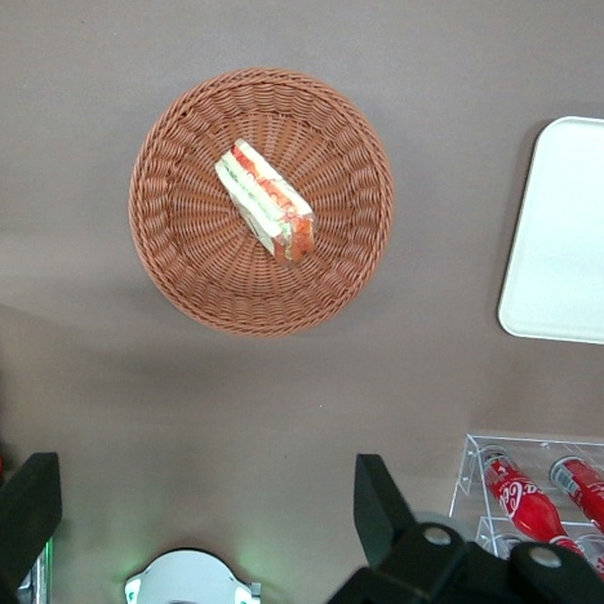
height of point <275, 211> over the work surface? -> Measured up from the work surface, point <275, 211> is at 112 mm.
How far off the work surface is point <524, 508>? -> Point <524, 508> is 118 mm above the work surface.
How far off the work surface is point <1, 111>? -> Relative to the work surface, the height of point <1, 111> is 0 mm.
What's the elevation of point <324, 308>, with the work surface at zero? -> Relative to the work surface, the height of point <324, 308> is 44 mm.
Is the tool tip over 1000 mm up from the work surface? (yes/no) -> No
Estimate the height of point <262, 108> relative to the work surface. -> Relative to the work surface, the height of point <262, 108> is 15 mm.
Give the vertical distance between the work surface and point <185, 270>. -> Relative to the work surface, the height of point <185, 270> is 18 mm.
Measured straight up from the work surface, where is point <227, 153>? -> Measured up from the work surface, point <227, 153> is at 17 mm.
